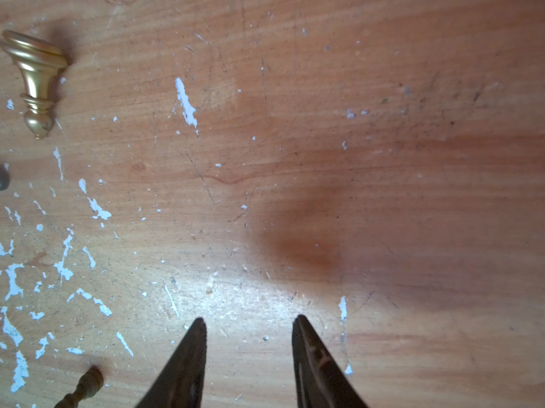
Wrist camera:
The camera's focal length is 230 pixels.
Prompt: Estimate the true distance between the spot at pixel (258, 182) and the spot at pixel (95, 373).
Response: 17.8 cm.

Prompt: Is the spot at pixel (258, 182) at less than 5.6 cm from the camera?
Response: No.

Prompt: Compared with the spot at pixel (351, 35), is the spot at pixel (95, 373) farther from the camera?
Response: Yes.

Prompt: How far apart are the spot at pixel (353, 166) and the spot at pixel (351, 35) in real space, point to point?
Response: 6.0 cm.

Prompt: depth of the spot at pixel (356, 175)
Response: 12.3 cm.

Prompt: Is the spot at pixel (353, 166) farther from the camera than the spot at pixel (42, 143), or is it the other way around?
Response: The spot at pixel (42, 143).

Prompt: Please report the distance between the lens and the spot at pixel (325, 136).
Response: 12.3 cm.

Prompt: What is the distance between the spot at pixel (356, 175) and the spot at pixel (42, 143), measured point to point?
Response: 20.9 cm.

